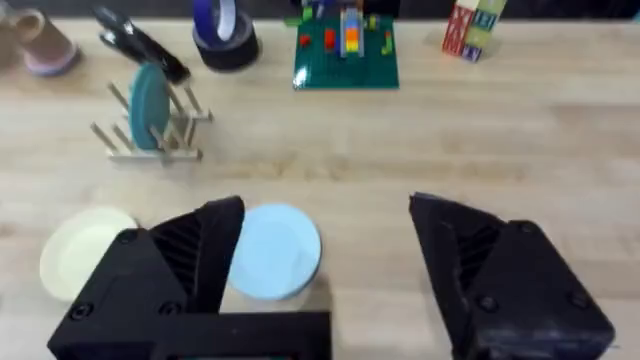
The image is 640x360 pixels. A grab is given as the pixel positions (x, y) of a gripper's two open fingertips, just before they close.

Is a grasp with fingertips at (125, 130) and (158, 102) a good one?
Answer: No

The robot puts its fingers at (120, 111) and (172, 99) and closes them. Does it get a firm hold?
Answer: Yes

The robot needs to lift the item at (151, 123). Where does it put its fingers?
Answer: [[117, 120], [178, 75]]

